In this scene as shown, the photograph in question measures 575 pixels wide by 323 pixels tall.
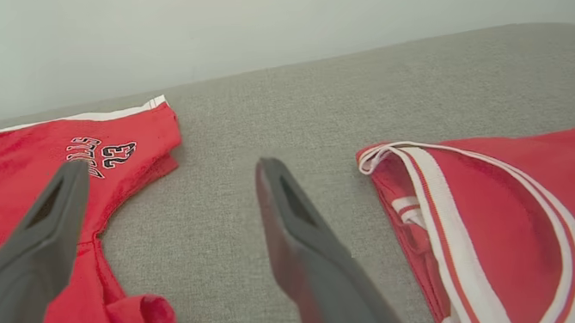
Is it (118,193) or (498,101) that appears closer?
(118,193)

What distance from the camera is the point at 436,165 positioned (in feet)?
0.854

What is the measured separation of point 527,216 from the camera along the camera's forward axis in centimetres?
24.8

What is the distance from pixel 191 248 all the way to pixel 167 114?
138 millimetres

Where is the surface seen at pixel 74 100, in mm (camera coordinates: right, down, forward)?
(-322, -91, 590)

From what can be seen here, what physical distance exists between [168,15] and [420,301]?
45.4 centimetres

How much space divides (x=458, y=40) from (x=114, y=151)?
1.167 ft

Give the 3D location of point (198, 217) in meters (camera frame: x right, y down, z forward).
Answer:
(-0.060, 0.038, 0.282)

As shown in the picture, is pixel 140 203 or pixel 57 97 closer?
pixel 140 203

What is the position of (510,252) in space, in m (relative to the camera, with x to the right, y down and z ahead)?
(0.105, 0.043, 0.236)

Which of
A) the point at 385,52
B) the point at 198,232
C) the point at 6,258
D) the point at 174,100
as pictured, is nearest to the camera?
the point at 6,258

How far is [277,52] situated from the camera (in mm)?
596

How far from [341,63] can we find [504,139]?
0.191 meters

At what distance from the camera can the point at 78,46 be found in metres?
0.539

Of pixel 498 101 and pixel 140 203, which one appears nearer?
pixel 140 203

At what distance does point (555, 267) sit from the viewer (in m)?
0.222

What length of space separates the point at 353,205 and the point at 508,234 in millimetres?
80

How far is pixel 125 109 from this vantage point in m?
0.386

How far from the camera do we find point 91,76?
0.572 meters

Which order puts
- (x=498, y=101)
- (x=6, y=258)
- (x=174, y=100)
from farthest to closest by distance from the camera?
(x=174, y=100) > (x=498, y=101) > (x=6, y=258)

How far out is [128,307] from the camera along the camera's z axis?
0.209 meters

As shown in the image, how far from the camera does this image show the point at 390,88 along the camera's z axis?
0.390 meters
